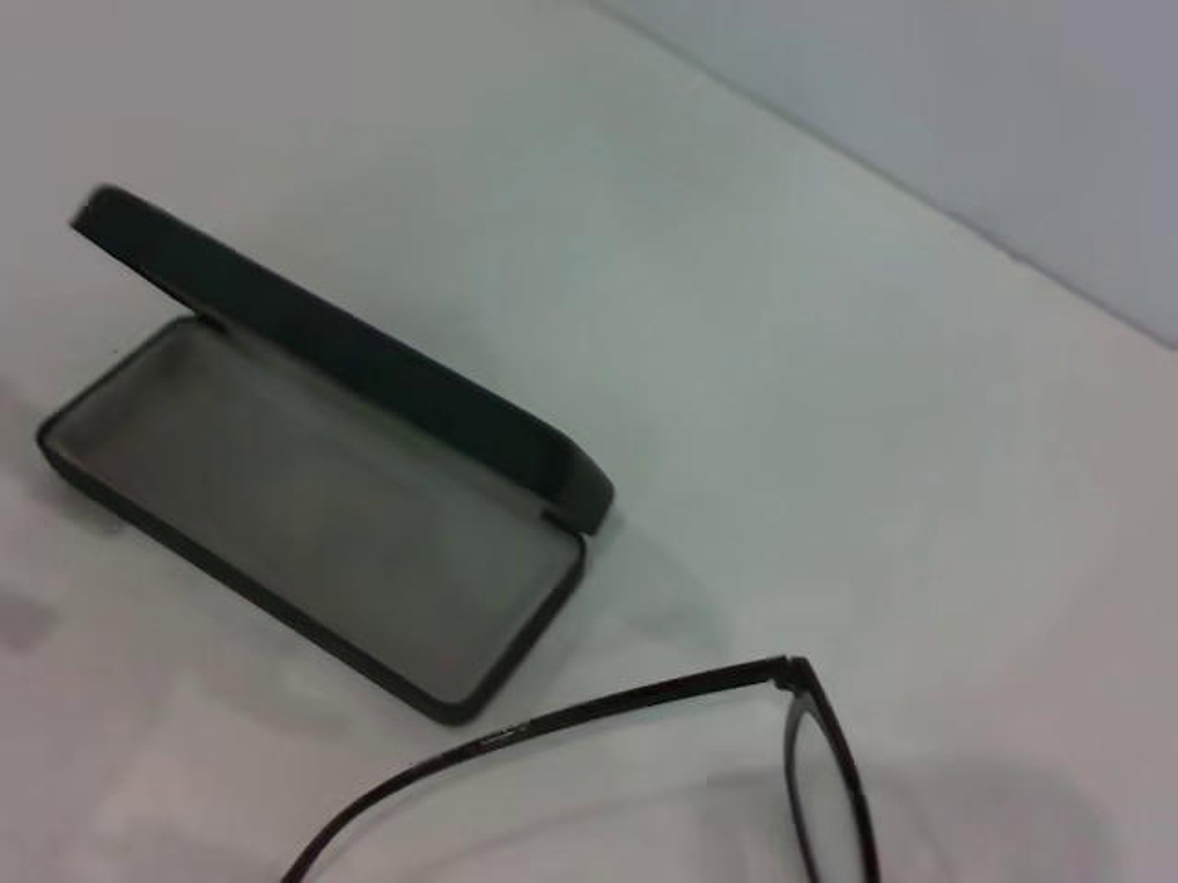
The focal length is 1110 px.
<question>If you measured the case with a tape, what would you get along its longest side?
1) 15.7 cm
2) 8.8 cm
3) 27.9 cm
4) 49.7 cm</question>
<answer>1</answer>
